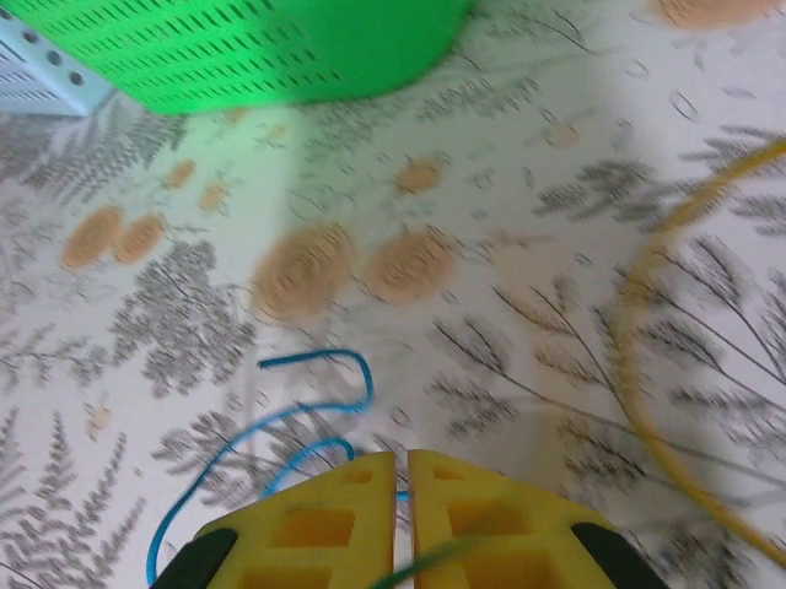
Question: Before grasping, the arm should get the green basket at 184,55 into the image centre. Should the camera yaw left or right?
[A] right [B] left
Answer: [B]

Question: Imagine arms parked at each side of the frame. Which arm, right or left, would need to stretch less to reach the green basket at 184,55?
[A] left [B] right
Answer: [A]

